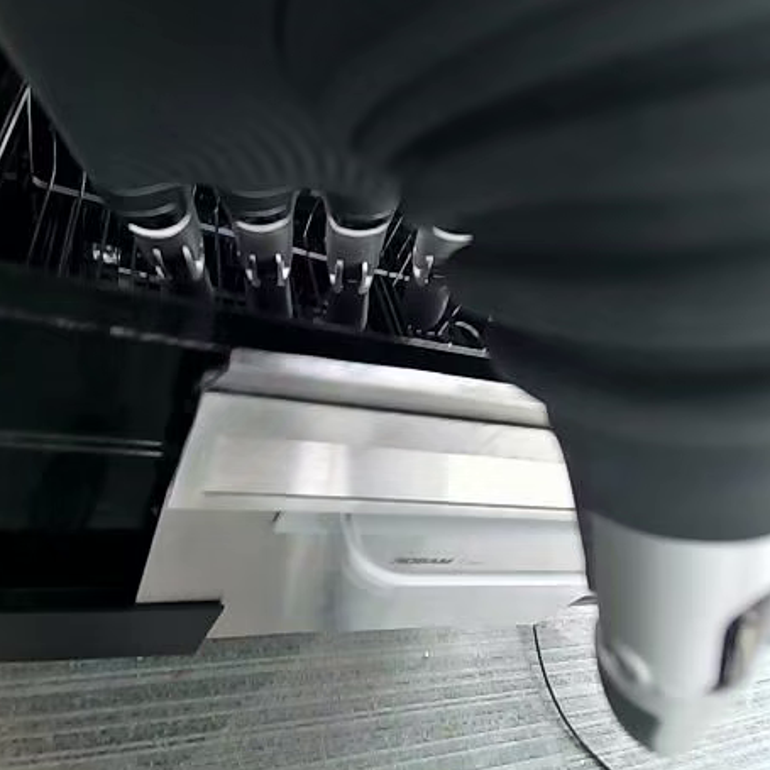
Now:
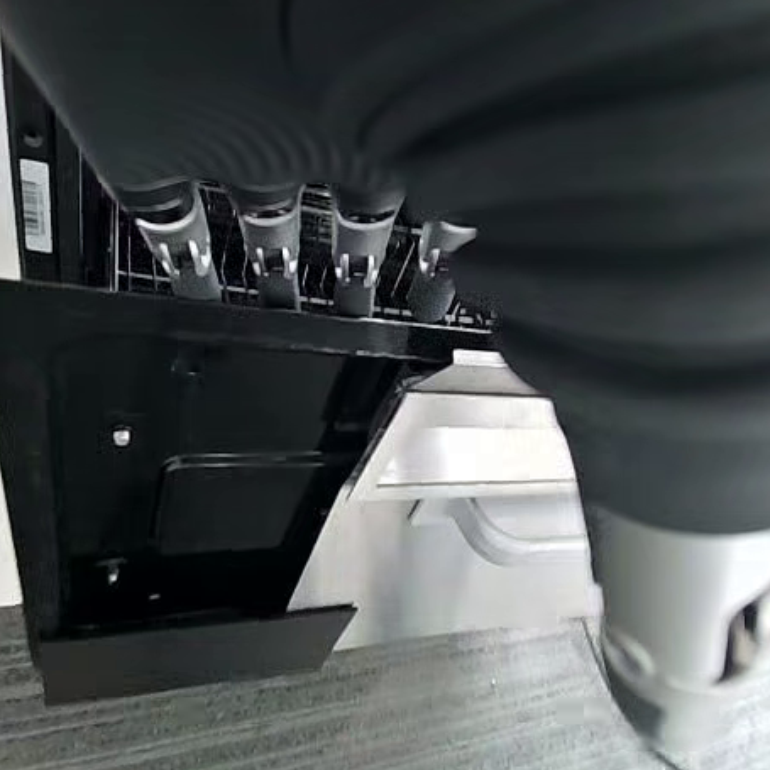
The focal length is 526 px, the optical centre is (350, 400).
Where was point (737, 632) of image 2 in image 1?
on the gripper
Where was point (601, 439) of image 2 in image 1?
on the gripper
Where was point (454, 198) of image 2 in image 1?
on the gripper
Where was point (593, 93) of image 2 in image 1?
on the gripper
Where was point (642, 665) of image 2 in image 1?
on the gripper
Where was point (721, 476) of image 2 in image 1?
on the gripper
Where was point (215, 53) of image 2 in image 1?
on the gripper
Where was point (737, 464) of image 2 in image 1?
on the gripper
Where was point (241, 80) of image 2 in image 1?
on the gripper
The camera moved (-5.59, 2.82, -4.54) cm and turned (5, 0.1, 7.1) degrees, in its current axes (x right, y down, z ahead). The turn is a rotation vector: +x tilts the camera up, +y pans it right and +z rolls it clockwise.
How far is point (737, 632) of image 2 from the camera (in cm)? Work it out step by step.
In image 1: it moves with the camera, so can't triangulate
Estimated depth ~ 8.7 cm
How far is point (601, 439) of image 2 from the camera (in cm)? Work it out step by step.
In image 1: it moves with the camera, so can't triangulate
Estimated depth ~ 7.5 cm
